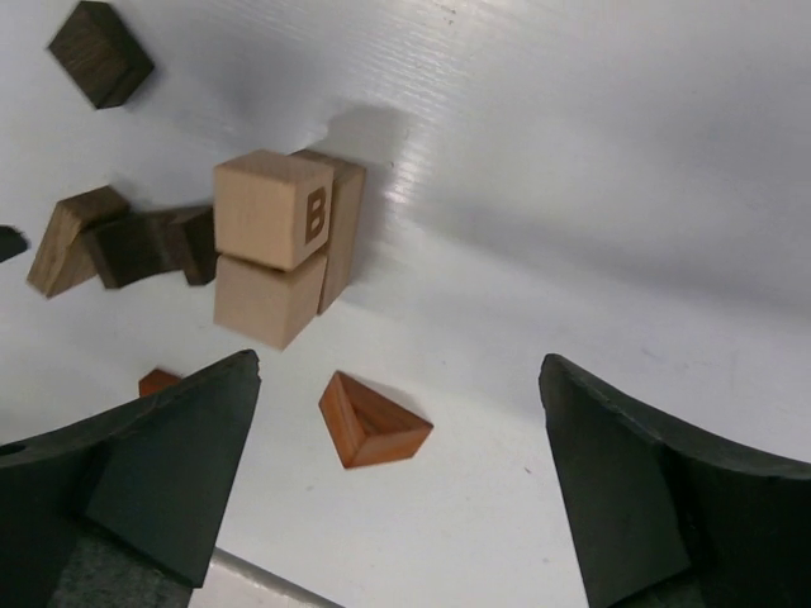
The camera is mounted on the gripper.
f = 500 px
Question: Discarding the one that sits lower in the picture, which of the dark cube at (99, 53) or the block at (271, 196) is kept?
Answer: the dark cube

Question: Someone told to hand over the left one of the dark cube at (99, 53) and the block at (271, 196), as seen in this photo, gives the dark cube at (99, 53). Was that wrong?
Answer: no

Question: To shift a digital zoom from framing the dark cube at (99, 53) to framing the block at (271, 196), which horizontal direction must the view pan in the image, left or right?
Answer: right

